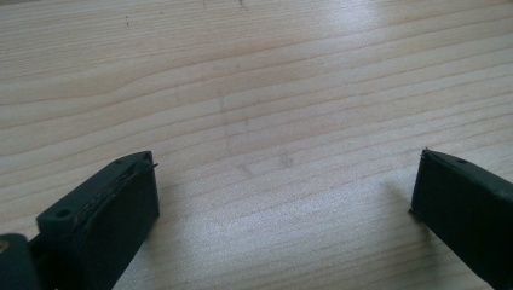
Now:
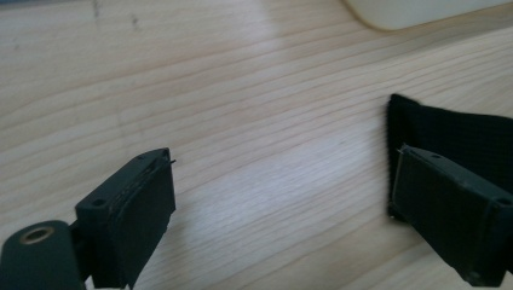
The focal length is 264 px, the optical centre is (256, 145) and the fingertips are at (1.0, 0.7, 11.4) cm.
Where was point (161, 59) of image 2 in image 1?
[269, 41]
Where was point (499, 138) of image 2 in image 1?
out of view
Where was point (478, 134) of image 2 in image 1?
out of view
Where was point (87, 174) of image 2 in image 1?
[186, 163]
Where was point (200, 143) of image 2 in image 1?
[313, 141]
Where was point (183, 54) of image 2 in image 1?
[293, 37]
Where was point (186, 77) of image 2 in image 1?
[297, 63]
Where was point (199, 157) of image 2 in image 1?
[313, 158]
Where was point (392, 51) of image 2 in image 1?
out of view
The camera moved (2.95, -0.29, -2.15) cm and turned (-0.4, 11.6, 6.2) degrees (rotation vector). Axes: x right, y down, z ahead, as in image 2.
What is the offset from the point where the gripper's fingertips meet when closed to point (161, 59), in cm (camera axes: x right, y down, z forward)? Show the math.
Same point in image 1: (269, 41)
Lens distortion: small
With the camera's turn undone = (269, 41) rotated by (0.4, -11.6, -6.2) degrees = (204, 39)
Parallax in x = 204 - 161 = 43 px
Pixels from centre = 204 - 256 = -52 px
Depth = (focal length * move right - pixels from centre * move ahead) / parallax = (264 * 2.95 - (-52) * (-2.15)) / 43 = (778.8 - 111.8) / 43 = 667 / 43 = 15.5 cm
Right of the camera = (x - centre x) * depth / focal length = (161 - 256) * 15.5 / 264 = -5.6 cm
Down from the camera = (y - centre y) * depth / focal length = (59 - 145) * 15.5 / 264 = -5.0 cm
Offset = (right, down, depth) - fingertips = (-5.6, -5.0, 15.5) - (1.0, 0.7, 11.4) = (-6.6, -5.7, 4.1) cm
Would closing now pinch that exact spot? no
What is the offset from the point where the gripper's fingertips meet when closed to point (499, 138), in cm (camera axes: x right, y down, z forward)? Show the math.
Same point in image 1: out of view, so can't triangulate
Depth by eye ≈ 14.7 cm
Right of the camera ≈ 13.7 cm
Down from the camera ≈ -0.4 cm
Offset = (right, down, depth) - fingertips = (13.7, -0.4, 14.7) - (1.0, 0.7, 11.4) = (12.7, -1.1, 3.3) cm
Would closing now pinch that exact spot? no
